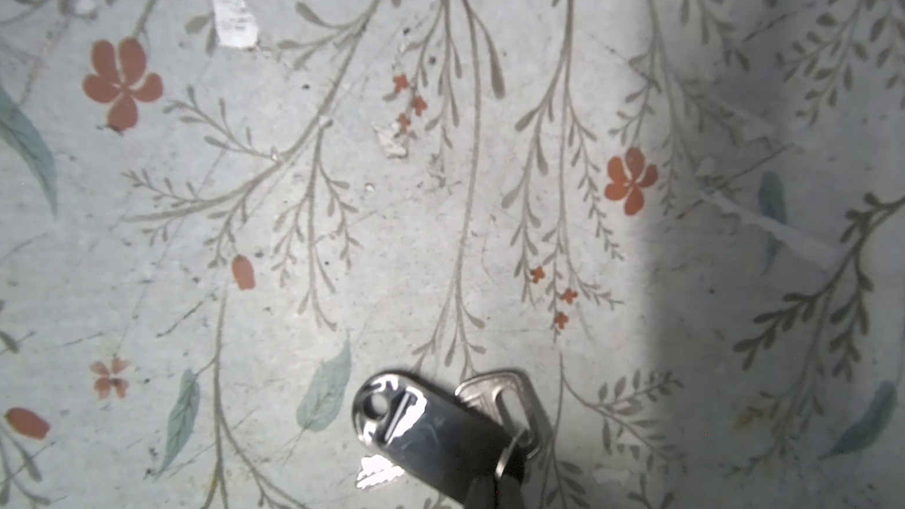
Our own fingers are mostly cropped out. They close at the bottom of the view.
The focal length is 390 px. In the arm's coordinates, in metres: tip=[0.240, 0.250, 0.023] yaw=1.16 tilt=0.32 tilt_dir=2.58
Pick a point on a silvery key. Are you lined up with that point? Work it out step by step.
Silvery key: pixel (503, 397)
Going straight down, the gripper lands at: (489, 470)
Gap right in the image ≈ 0.003 m
Gap up in the image ≈ 0.018 m
Image right, in the arm's axes = (cos(yaw), sin(yaw)) = (cos(1.16), sin(1.16)) = (0.399, 0.917)
Image up, in the arm's axes = (-sin(yaw), cos(yaw)) = (-0.917, 0.399)
Move = gap right × image right + gap up × image up = 0.003 × (0.399, 0.917) + 0.018 × (-0.917, 0.399) = (-0.015, 0.010) m
Goal = tip + move = (0.240, 0.250) + (-0.015, 0.010) = (0.225, 0.260) m
Distance to move = √((-0.015)² + 0.010²) = 0.018 m
Lined up (within 0.02 m)? 0.018 < 0.02, so yes
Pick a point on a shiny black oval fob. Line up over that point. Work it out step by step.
Shiny black oval fob: pixel (429, 434)
Going straight down, the gripper lands at: (489, 470)
Gap right in the image ≈ -0.016 m
Gap up in the image ≈ 0.010 m
Image right, in the arm's axes = (cos(yaw), sin(yaw)) = (cos(1.16), sin(1.16)) = (0.399, 0.917)
Image up, in the arm's axes = (-sin(yaw), cos(yaw)) = (-0.917, 0.399)
Move = gap right × image right + gap up × image up = -0.016 × (0.399, 0.917) + 0.010 × (-0.917, 0.399) = (-0.016, -0.011) m
Goal = tip + move = (0.240, 0.250) + (-0.016, -0.011) = (0.224, 0.239) m
Distance to move = √((-0.016)² + (-0.011)²) = 0.019 m
Lined up before the move (within 0.02 m)? 0.019 < 0.02, so yes
